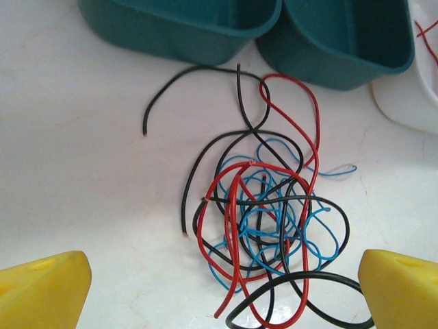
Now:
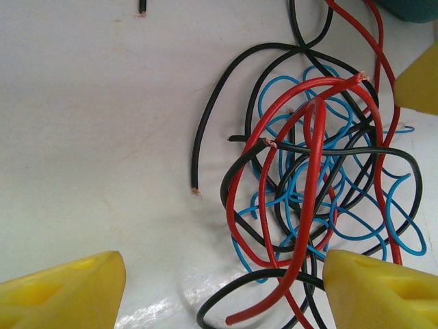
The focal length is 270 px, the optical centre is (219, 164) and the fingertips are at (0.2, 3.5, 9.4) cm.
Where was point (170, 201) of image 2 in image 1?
[170, 242]
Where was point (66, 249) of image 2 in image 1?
[111, 275]
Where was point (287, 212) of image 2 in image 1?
[248, 242]
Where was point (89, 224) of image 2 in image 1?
[124, 260]
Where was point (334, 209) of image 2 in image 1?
[285, 238]
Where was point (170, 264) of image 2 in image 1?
[172, 282]
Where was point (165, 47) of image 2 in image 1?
[159, 151]
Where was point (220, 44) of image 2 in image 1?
[193, 141]
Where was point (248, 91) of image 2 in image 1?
[214, 167]
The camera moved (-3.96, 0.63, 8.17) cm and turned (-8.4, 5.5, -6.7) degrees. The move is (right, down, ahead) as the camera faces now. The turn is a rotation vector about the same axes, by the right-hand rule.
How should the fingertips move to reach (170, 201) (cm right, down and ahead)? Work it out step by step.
Same point in image 1: (170, 242)
Lens distortion: small
With the camera's turn undone = (170, 242) rotated by (8.4, -5.5, 6.7) degrees = (138, 194)
Disparity in x = 138 - 170 = -32 px
Pixels from centre = 138 - 219 = -81 px
Depth = (focal length * move right - pixels from centre * move ahead) / disparity = (270 * (-3.96) - (-81) * 8.17) / (-32) = (-1069.2 - (-661.77)) / (-32) = -407.43 / (-32) = 12.7 cm
Right of the camera = (x - centre x) * depth / focal length = (170 - 219) * 12.7 / 270 = -2.3 cm
Down from the camera = (y - centre y) * depth / focal length = (201 - 164) * 12.7 / 270 = 1.7 cm
Offset = (right, down, depth) - fingertips = (-2.3, 1.7, 12.7) - (0.2, 3.5, 9.4) = (-2.5, -1.8, 3.3) cm
Between the fingers? no
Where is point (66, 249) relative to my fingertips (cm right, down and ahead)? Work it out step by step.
Same point in image 1: (111, 275)
Lens distortion: small
With the camera's turn undone = (111, 275) rotated by (8.4, -5.5, 6.7) degrees = (75, 220)
Disparity in y = 220 - 249 = -29 px
Pixels from centre = 220 - 164 = 56 px
Depth = (focal length * move down - pixels from centre * move ahead) / disparity = (270 * 0.63 - 56 * 8.17) / (-29) = (170.1 - 457.52) / (-29) = -287.42 / (-29) = 9.9 cm
Right of the camera = (x - centre x) * depth / focal length = (66 - 219) * 9.9 / 270 = -5.6 cm
Down from the camera = (y - centre y) * depth / focal length = (249 - 164) * 9.9 / 270 = 3.1 cm
Offset = (right, down, depth) - fingertips = (-5.6, 3.1, 9.9) - (0.2, 3.5, 9.4) = (-5.8, -0.4, 0.5) cm
Between the fingers? no
